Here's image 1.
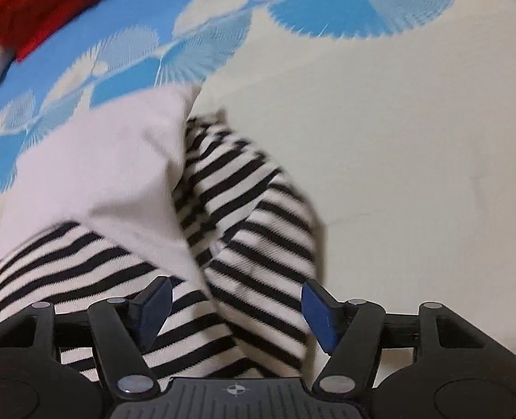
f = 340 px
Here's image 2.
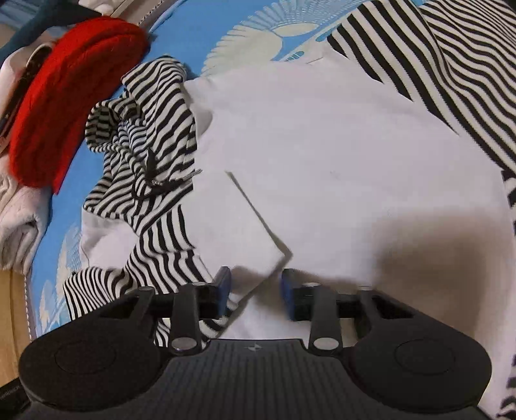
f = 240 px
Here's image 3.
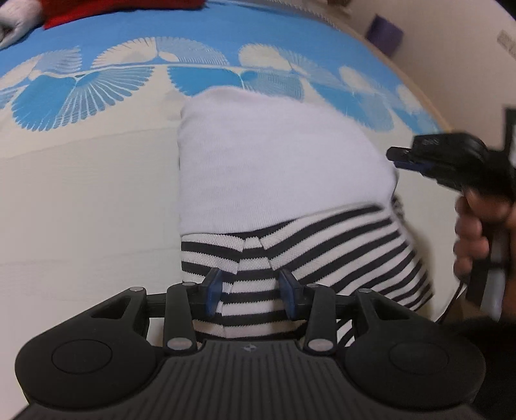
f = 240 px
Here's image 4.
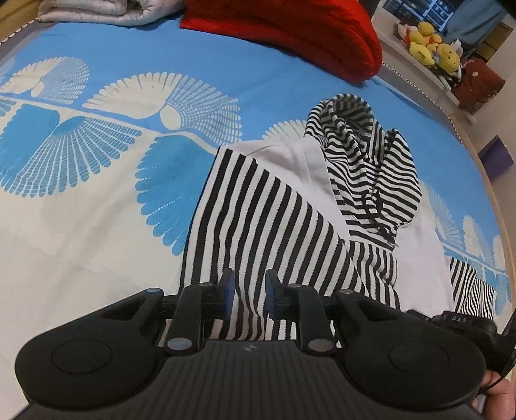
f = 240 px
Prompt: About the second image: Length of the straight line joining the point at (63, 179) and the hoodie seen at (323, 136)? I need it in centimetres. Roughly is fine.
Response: 80 cm.

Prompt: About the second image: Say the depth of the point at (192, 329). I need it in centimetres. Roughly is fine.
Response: 6 cm.

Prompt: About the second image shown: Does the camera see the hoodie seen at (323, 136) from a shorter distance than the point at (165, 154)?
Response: Yes.

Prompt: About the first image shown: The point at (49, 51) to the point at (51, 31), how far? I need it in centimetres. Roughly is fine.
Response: 12 cm.

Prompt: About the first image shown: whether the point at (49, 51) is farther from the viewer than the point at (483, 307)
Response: Yes.

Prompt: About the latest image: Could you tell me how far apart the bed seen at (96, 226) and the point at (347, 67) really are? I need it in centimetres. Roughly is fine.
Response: 70 cm.

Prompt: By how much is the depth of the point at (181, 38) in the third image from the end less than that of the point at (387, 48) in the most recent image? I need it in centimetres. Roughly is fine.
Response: 41 cm.

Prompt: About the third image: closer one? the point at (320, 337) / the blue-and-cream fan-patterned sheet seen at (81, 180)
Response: The point at (320, 337).

